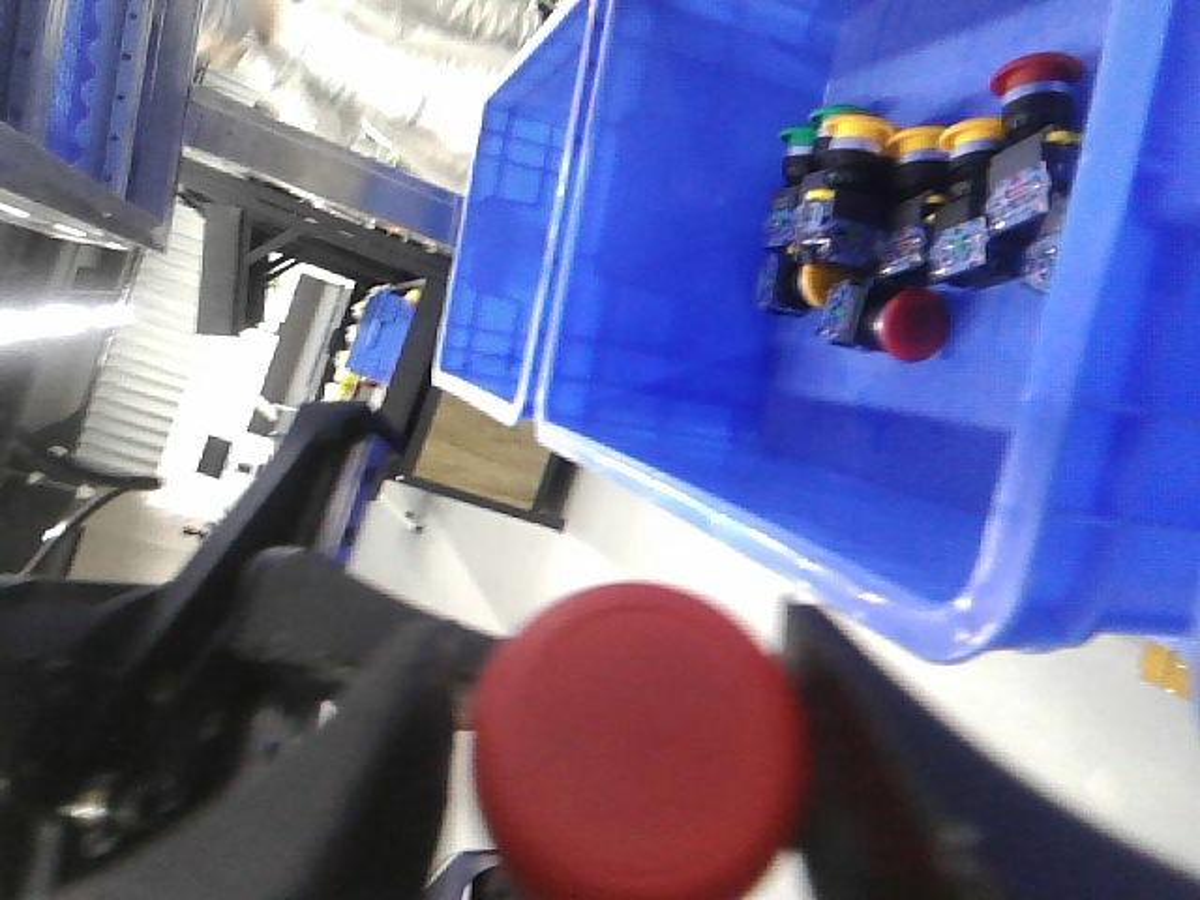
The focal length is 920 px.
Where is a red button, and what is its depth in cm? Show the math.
Position in the image: (644, 741)
Opposite edges: (475, 740), (803, 740)
Size in pixels = 803 − 475 = 328 px
Physical size ≈ 3.3 cm
Depth = focal length × physical size / size in pixels = 920 × 3.3 / 328 = 9.3 cm
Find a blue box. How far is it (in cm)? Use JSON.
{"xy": [1050, 469], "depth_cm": 20.6}
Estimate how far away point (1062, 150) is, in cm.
40.6
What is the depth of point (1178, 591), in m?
0.232
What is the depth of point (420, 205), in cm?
104.7
